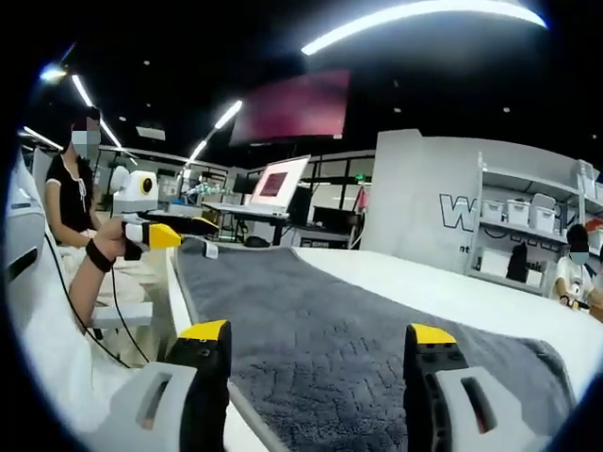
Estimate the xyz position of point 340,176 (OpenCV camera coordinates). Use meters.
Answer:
(0.613, -1.313, 4.319)

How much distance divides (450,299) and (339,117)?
2.188 feet

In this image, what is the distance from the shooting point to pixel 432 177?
2.433m

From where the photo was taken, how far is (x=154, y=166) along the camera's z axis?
4147mm

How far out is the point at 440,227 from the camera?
2.357 metres

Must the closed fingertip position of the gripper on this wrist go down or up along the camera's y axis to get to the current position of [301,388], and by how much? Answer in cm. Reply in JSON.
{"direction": "down", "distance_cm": 5.7}

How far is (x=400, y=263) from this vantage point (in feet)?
3.046

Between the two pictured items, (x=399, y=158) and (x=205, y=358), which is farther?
(x=399, y=158)

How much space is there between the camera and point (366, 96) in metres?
2.187

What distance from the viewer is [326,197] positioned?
179.43 inches

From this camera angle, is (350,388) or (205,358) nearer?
(205,358)

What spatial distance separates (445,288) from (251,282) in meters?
0.563

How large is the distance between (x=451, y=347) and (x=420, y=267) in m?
0.955

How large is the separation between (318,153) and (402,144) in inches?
97.82

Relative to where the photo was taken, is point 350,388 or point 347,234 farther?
point 347,234

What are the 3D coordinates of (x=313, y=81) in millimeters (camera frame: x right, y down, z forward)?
(0, -644, 652)

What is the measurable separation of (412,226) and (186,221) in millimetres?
2864

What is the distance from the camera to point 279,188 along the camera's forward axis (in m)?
0.779

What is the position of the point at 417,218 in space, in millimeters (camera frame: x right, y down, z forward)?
(1494, -229, 2568)

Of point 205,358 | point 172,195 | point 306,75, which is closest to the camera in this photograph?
point 205,358

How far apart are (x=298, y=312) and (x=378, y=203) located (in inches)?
112.57

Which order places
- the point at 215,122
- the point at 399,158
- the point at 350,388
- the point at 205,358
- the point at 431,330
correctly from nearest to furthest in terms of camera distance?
1. the point at 205,358
2. the point at 431,330
3. the point at 350,388
4. the point at 399,158
5. the point at 215,122

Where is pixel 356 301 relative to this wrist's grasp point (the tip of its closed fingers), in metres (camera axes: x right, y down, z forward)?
(0.060, 0.056, 0.184)

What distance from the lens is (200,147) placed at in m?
4.490

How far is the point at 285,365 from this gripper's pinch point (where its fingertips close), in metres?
0.063

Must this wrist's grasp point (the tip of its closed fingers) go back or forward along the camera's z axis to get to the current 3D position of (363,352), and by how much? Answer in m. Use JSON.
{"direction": "forward", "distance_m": 0.047}

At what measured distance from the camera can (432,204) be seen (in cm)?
243.6
